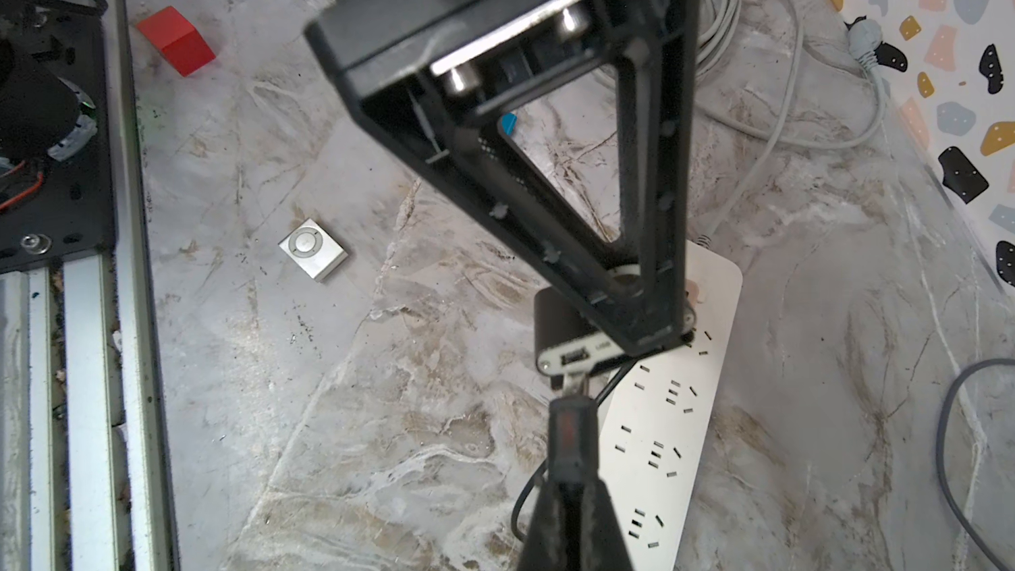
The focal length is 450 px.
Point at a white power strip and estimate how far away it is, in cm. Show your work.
Pixel: (657, 408)
Edge pixels: (604, 401), (708, 426)
Size in pixels = sqrt((708 - 604)**2 + (426 - 401)**2) = 107 px
Physical size ~ 7.8 cm
Depth = focal length * physical size / size in pixels = 450 * 7.8 / 107 = 32.8 cm
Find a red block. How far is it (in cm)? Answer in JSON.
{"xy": [167, 25], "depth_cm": 35.2}
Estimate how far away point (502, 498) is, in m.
0.314
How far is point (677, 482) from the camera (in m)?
0.311
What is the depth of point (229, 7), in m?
0.399
